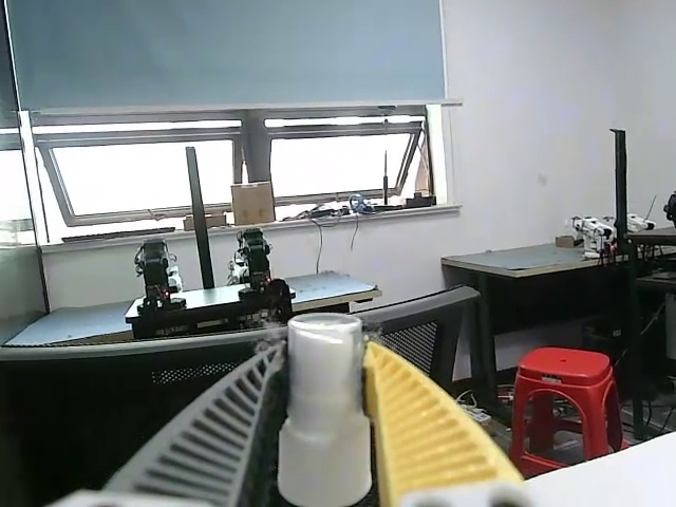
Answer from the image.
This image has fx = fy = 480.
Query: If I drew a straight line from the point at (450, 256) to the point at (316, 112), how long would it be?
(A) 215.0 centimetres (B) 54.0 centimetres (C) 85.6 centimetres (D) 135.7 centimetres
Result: C
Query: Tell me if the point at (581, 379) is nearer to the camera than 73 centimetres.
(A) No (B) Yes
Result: A
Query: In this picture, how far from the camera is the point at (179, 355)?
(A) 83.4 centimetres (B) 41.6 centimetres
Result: B
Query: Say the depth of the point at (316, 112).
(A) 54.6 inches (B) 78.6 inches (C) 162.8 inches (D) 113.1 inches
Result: B
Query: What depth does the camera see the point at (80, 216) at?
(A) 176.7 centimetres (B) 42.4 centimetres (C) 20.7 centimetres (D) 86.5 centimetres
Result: A
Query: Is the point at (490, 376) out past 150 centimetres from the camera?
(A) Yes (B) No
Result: A
